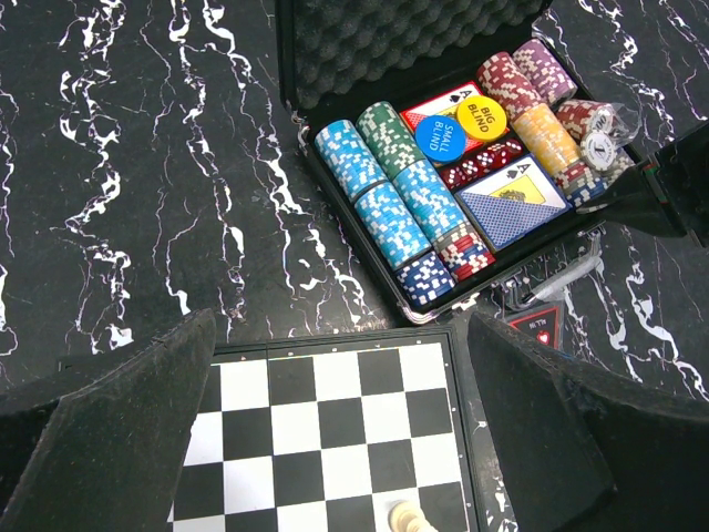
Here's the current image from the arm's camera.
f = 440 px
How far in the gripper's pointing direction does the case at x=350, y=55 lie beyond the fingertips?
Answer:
roughly 29.0 centimeters
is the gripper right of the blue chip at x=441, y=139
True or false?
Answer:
false
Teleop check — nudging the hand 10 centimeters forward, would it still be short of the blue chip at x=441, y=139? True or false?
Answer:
true
